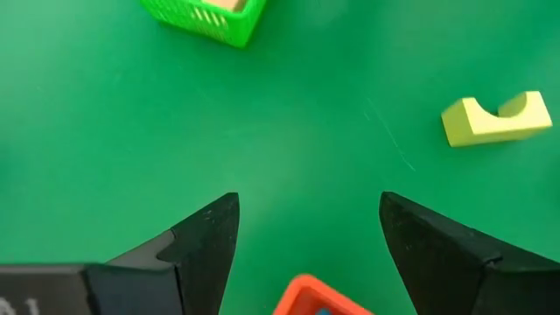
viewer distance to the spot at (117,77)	0.245 meters
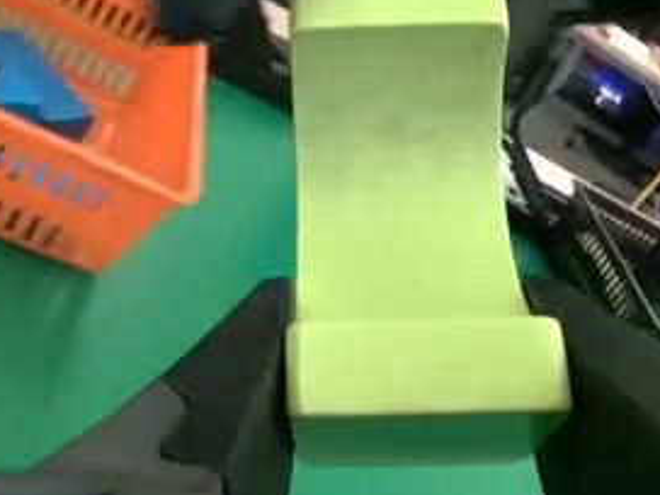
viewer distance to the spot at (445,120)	0.091 meters
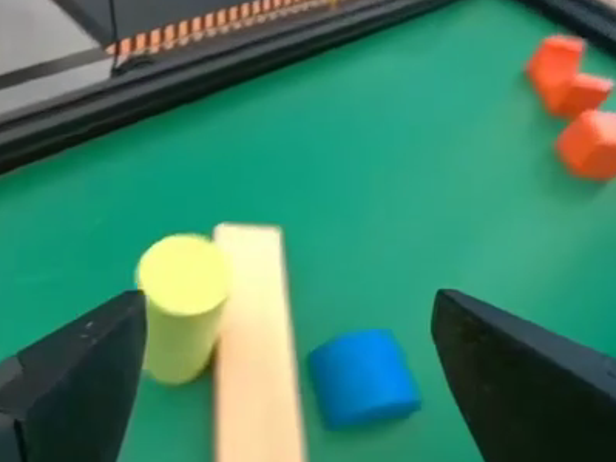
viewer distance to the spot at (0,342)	0.179 meters
